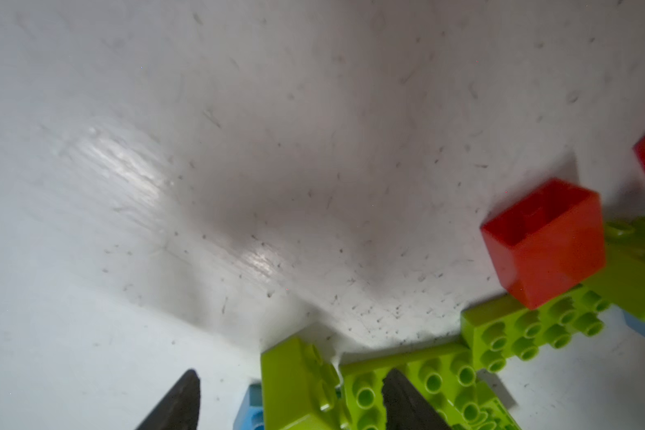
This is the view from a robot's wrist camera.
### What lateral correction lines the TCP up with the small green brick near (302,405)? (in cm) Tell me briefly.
Estimate: 0.5 centimetres right.

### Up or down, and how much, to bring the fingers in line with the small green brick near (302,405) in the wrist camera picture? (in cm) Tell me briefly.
0.8 centimetres down in the tool frame.

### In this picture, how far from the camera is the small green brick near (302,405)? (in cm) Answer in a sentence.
That's 9.6 centimetres.

